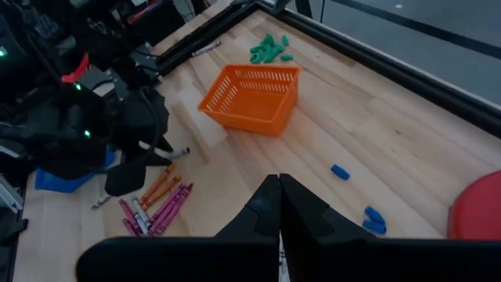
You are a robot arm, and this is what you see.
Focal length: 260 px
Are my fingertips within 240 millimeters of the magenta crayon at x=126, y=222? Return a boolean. false
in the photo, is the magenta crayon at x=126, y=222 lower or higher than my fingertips lower
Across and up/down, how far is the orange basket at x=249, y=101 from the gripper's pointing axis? 17 millimeters to the left / 41 millimeters down
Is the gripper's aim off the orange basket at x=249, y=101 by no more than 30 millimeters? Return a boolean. false
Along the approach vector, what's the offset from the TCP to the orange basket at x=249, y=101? 377 millimeters
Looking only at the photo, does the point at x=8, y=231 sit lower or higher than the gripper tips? lower
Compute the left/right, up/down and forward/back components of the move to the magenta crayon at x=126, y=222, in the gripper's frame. 222 millimeters to the left / 218 millimeters down / 254 millimeters forward
